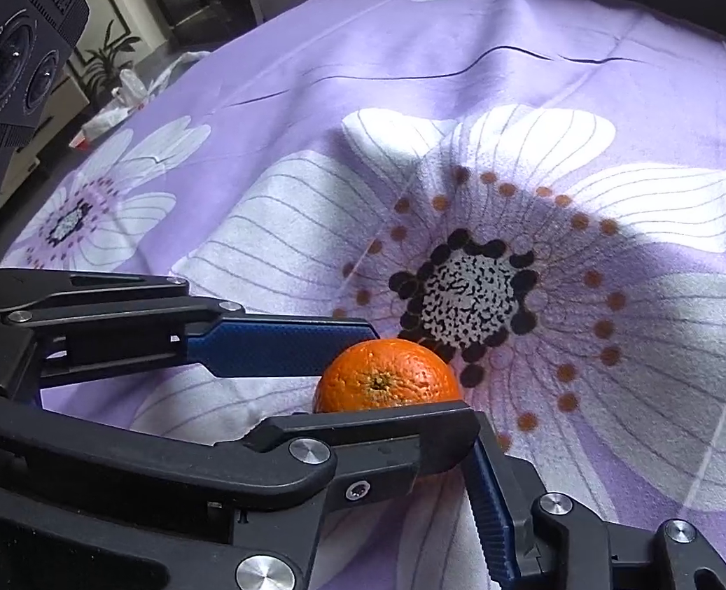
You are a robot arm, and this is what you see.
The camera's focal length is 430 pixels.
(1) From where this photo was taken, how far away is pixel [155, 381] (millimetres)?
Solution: The depth is 146 millimetres.
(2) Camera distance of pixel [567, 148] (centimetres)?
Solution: Maybe 15.6 centimetres.
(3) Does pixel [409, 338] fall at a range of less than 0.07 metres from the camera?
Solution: No.
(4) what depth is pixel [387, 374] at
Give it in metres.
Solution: That's 0.107 metres.
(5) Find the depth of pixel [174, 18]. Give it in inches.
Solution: 72.8 inches.
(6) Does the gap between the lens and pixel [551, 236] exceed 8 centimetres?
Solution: Yes.
